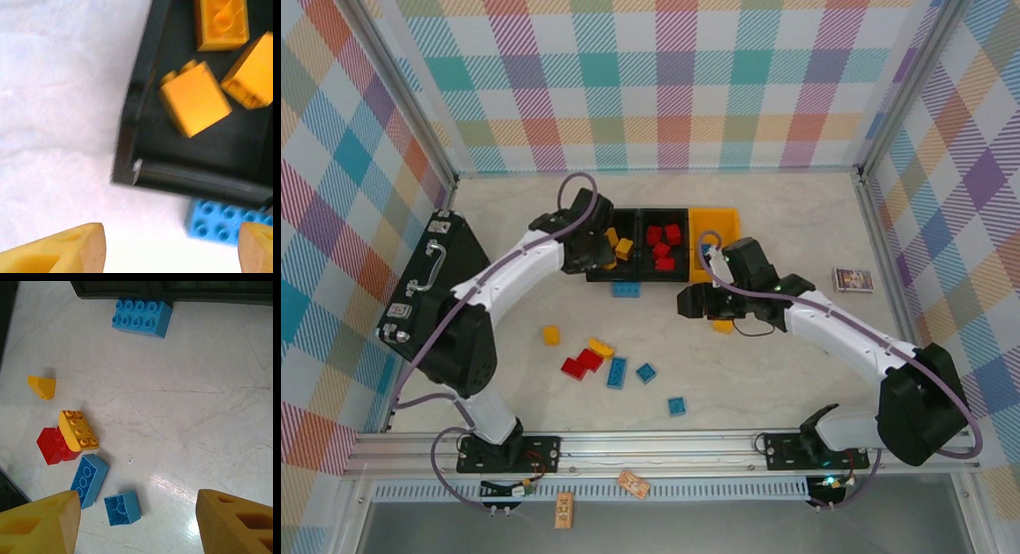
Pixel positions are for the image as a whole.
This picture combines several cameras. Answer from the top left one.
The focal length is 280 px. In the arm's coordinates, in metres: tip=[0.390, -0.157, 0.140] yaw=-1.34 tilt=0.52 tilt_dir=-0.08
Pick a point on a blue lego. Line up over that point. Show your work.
Blue lego: pixel (229, 220)
Going straight down, the gripper lands at: (147, 193)
Offset right in the picture: about 0.060 m
Offset up in the picture: about -0.023 m
Picture right, in the arm's axes = (cos(yaw), sin(yaw)) = (cos(-1.34), sin(-1.34)) = (0.229, -0.973)
Picture up, in the arm's axes = (-sin(yaw), cos(yaw)) = (0.973, 0.229)
Move = offset right * picture right + offset up * picture up = 0.060 * (0.229, -0.973) + (-0.023) * (0.973, 0.229) = (-0.009, -0.064) m
Target = tip + move = (0.390, -0.157) + (-0.009, -0.064) = (0.381, -0.221) m
Length of the move = sqrt((-0.009)^2 + (-0.064)^2) = 0.065 m
Already lined up (within 0.02 m)? 0.065 >= 0.02, so no
